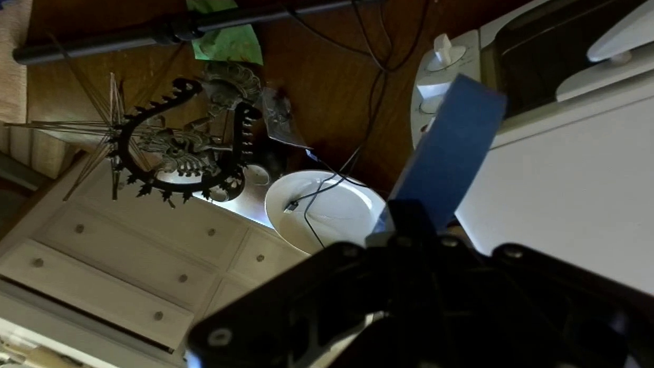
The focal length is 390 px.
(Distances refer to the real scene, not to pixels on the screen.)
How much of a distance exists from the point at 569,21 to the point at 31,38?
0.684m

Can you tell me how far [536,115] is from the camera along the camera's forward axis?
0.250m

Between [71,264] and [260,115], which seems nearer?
[260,115]

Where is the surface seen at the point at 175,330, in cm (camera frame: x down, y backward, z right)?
(55.4, -146.2, -57.1)

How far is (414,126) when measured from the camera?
0.322m

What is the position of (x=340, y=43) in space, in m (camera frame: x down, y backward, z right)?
(-0.167, -0.461, 0.017)

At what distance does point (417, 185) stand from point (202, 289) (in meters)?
1.613

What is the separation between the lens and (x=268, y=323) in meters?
0.090

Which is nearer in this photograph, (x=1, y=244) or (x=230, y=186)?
(x=230, y=186)

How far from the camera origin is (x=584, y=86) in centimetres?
23.2

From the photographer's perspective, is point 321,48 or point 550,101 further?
point 321,48

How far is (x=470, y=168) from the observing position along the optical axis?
15.4cm

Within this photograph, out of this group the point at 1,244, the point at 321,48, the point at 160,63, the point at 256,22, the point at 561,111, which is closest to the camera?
the point at 561,111

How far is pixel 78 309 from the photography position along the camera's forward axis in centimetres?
138.8

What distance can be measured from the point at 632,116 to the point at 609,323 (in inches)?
7.62

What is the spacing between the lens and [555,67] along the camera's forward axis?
0.349 metres

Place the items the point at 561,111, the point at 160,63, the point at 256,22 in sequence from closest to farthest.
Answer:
1. the point at 561,111
2. the point at 256,22
3. the point at 160,63

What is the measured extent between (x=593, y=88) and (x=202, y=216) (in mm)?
1752

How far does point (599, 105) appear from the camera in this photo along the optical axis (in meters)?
0.233

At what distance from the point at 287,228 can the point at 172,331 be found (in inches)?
40.76

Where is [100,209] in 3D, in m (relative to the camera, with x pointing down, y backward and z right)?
(0.104, -1.609, -0.934)

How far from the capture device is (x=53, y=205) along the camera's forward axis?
151.6 centimetres

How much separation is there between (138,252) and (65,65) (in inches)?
45.34
